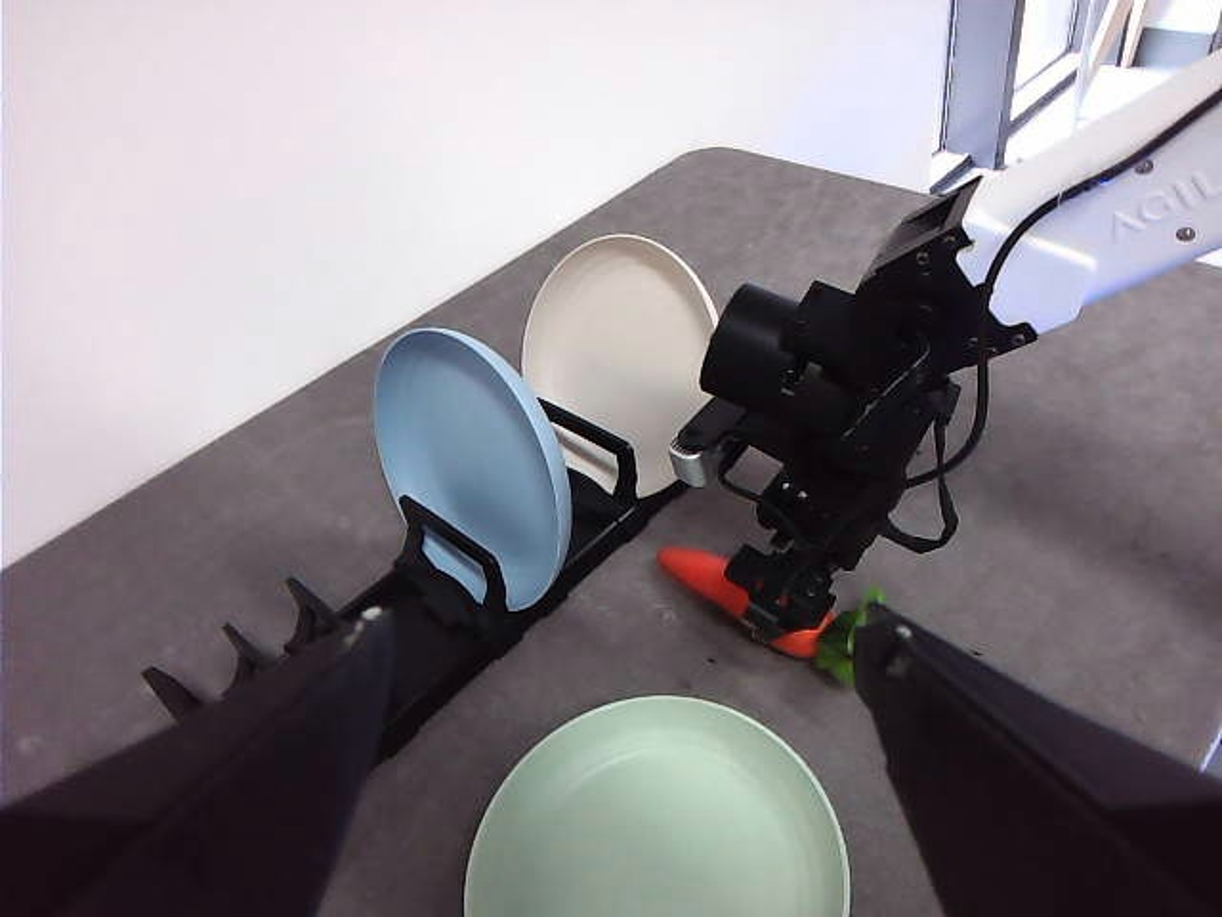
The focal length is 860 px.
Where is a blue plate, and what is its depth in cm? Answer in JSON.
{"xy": [468, 447], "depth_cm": 61.1}
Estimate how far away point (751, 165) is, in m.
1.109
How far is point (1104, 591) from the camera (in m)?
0.571
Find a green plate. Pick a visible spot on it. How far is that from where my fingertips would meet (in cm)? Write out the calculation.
Where the fingertips would meet: pixel (624, 635), depth ≈ 13.3 cm
Green plate: pixel (659, 807), depth ≈ 49.9 cm
Forward = object depth - fingertip depth = 49.9 - 13.3 = 36.6 cm
Right of the fingertips ≈ 2.0 cm
Down from the fingertips ≈ 17.2 cm
Straight-line distance = √(forward² + right² + down²) = √(36.6² + 2.0² + 17.2²) = 40.5 cm
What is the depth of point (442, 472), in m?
0.638
